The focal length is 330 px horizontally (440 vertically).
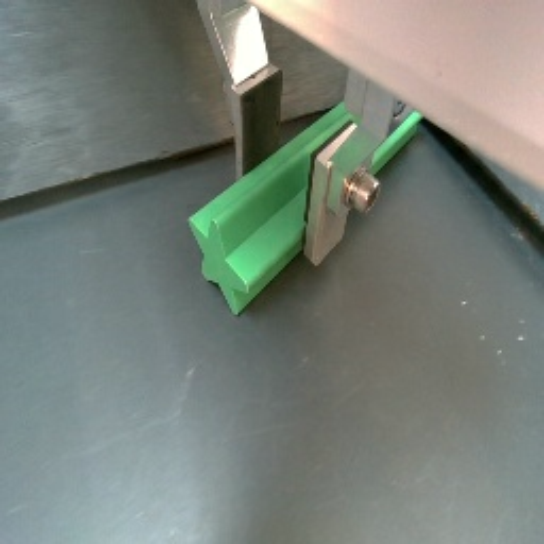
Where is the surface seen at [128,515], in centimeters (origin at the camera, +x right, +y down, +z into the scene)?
(-4.2, 5.6, 10.2)

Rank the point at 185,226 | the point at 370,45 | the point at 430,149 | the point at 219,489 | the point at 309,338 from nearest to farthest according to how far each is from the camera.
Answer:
the point at 370,45 < the point at 219,489 < the point at 309,338 < the point at 185,226 < the point at 430,149

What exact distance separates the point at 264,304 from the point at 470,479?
0.287 ft

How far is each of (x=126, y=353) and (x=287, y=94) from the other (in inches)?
5.29

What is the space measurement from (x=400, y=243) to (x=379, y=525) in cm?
9.7

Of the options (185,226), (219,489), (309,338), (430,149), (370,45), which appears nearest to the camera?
(370,45)

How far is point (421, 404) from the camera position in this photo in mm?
124

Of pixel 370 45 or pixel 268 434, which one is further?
pixel 268 434

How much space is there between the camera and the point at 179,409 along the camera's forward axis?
0.387 ft

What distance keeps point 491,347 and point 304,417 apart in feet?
0.276

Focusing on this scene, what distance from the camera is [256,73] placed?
0.137m

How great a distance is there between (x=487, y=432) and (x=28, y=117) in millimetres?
213

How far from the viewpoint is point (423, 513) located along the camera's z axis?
0.350ft

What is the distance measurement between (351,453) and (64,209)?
0.152m

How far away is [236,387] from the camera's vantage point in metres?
0.123

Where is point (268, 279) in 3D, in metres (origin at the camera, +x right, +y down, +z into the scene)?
(0.001, 0.002, 0.137)

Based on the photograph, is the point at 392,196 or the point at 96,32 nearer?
the point at 96,32

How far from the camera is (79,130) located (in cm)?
15.5

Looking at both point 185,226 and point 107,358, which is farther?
point 185,226

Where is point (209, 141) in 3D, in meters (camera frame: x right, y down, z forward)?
(-0.030, -0.053, 0.176)

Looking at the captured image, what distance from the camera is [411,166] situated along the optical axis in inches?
7.56

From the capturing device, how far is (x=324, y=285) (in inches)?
5.81

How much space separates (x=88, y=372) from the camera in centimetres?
12.2
